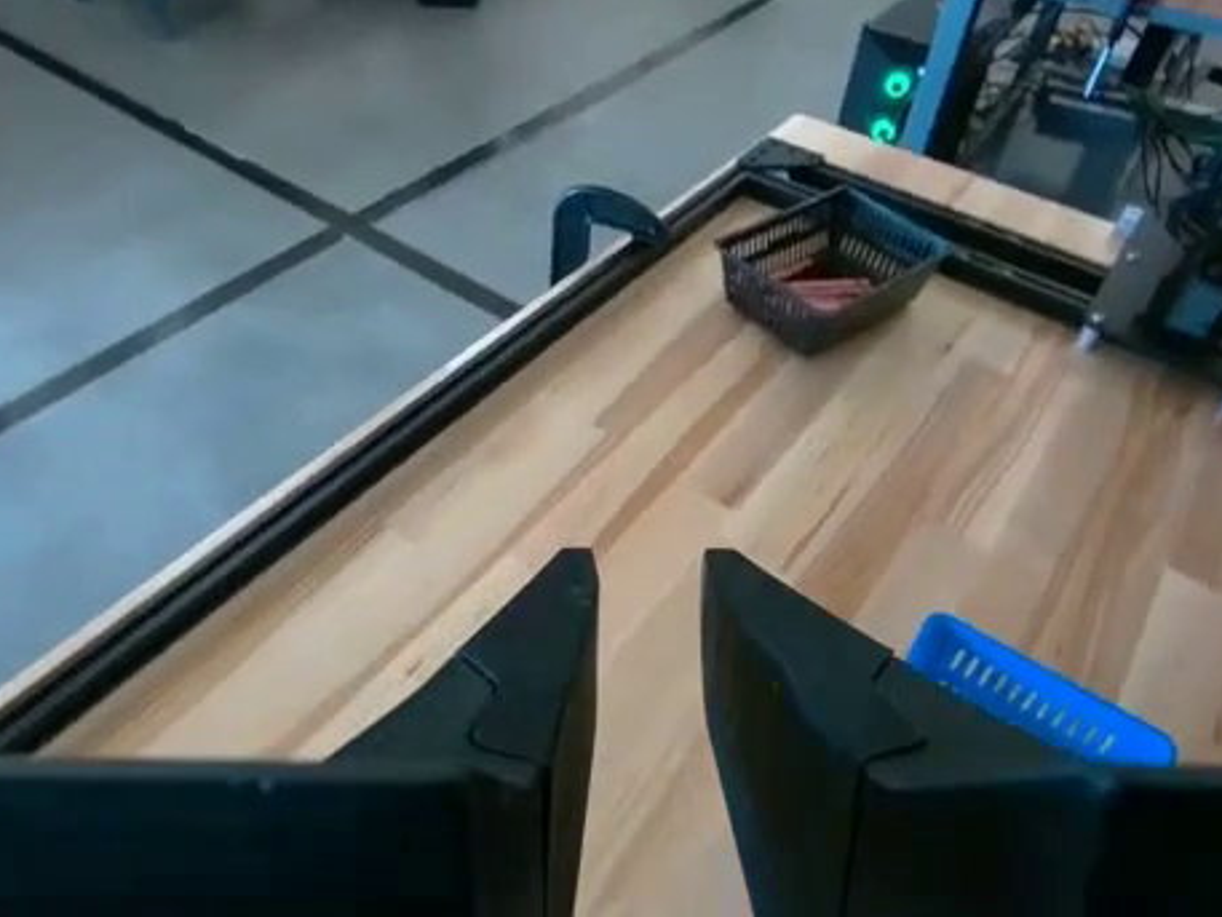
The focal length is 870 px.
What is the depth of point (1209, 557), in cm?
52.2
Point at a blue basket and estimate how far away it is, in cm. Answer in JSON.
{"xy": [993, 677], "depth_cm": 41.2}
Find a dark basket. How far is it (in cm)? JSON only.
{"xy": [840, 233], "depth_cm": 72.5}
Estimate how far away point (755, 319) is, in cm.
66.7
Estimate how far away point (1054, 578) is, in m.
0.508
